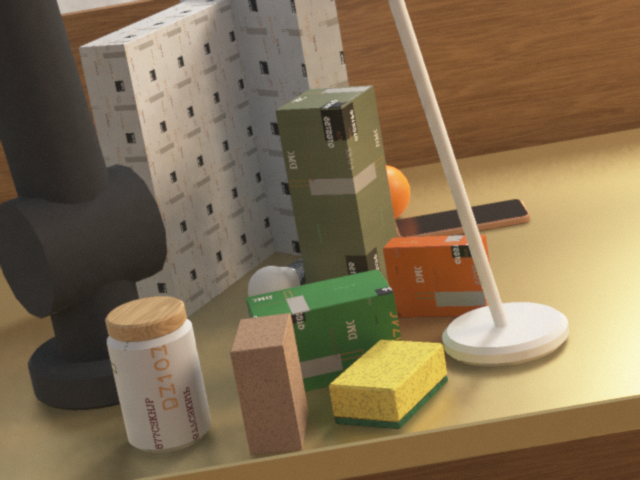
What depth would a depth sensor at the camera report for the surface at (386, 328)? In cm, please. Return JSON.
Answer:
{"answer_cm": 138}
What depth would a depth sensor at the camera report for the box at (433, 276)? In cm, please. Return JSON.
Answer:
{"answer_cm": 149}
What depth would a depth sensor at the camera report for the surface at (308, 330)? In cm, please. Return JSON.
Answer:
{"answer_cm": 137}
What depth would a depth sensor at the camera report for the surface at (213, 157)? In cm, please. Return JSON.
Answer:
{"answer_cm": 166}
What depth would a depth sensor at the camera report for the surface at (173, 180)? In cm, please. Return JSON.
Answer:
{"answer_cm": 159}
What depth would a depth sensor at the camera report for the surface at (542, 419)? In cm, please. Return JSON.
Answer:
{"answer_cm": 127}
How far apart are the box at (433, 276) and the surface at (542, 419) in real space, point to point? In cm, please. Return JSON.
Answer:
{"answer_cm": 25}
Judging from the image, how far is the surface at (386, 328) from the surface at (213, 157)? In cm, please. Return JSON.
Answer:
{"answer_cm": 36}
